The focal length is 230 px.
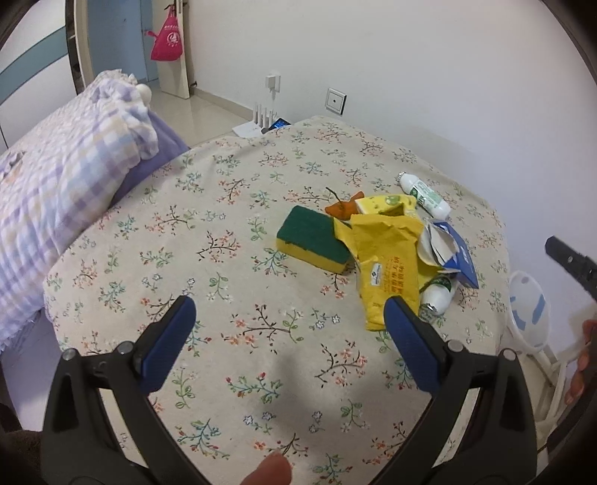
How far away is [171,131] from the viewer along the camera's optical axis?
1.184 ft

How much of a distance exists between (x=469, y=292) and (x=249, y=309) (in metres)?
0.307

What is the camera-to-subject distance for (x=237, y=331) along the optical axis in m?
0.215

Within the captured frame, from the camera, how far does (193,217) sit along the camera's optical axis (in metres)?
0.301

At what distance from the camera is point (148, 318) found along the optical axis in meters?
0.212

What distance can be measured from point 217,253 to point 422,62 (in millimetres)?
722

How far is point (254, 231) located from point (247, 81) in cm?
120.7

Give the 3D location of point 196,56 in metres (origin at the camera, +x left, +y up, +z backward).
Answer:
(0.760, 1.469, -1.354)

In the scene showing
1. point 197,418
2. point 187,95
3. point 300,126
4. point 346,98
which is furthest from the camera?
point 187,95

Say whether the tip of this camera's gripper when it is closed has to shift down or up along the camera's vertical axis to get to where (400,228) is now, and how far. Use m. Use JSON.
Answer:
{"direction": "up", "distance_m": 0.041}

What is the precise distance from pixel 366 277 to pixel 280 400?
149mm

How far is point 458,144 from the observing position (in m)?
0.493

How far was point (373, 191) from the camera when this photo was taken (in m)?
0.374

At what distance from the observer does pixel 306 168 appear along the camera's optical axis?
0.397 m

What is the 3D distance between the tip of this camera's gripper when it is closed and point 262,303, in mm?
116

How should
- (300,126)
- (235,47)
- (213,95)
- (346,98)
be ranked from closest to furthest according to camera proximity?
(300,126) → (346,98) → (235,47) → (213,95)

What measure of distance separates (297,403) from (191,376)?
106mm

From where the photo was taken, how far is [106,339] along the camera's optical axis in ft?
0.608

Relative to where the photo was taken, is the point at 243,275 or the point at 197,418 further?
the point at 243,275

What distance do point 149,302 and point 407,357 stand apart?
25.8cm

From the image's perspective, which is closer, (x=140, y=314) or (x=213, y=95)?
(x=140, y=314)

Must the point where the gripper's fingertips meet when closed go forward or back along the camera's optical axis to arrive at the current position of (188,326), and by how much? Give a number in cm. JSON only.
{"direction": "back", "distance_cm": 3.5}

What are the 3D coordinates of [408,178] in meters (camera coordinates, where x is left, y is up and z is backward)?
(-0.211, 0.100, -0.360)

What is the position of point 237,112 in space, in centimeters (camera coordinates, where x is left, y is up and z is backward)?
(33.7, 79.1, -131.8)

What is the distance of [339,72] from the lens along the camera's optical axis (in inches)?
26.52

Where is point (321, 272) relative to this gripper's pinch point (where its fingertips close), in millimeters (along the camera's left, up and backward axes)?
(-39, -9, -134)

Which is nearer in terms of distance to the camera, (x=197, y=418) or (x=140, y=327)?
(x=197, y=418)
